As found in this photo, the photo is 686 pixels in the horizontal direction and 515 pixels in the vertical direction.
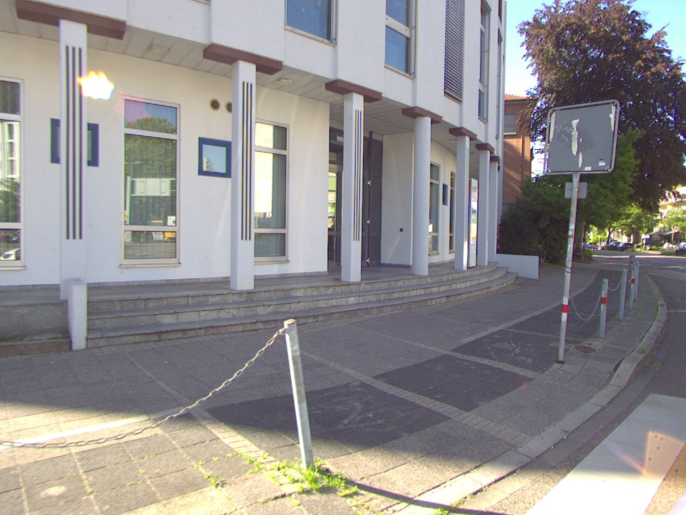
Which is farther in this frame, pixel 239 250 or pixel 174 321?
pixel 239 250

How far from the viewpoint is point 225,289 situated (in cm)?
721

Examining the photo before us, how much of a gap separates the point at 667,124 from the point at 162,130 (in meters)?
31.3

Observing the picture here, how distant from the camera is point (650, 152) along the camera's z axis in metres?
26.9

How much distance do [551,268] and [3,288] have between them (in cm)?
2101

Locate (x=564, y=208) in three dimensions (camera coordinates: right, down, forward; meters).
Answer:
(10.69, -2.28, 23.04)

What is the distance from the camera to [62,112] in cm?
590

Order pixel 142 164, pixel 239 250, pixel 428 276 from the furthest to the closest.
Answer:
pixel 428 276 → pixel 142 164 → pixel 239 250

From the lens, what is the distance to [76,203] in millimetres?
6043

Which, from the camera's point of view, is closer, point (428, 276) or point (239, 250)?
point (239, 250)

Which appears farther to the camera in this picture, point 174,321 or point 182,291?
point 182,291

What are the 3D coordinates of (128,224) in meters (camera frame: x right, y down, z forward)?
(-3.60, -0.53, 7.82)

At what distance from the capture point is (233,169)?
7.46m

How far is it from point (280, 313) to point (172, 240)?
2511mm

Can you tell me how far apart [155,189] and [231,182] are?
150 cm

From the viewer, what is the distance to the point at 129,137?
7.76m

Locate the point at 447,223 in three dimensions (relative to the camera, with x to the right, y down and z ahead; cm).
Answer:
(344, -108, 1565)

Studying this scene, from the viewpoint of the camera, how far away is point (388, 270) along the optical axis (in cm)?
1135

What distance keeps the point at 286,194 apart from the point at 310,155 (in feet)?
3.39

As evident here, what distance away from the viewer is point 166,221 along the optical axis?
8.20 meters

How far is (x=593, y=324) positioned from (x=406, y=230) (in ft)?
19.5

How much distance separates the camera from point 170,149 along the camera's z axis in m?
8.14

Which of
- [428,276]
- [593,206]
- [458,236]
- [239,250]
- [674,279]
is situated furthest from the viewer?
[593,206]
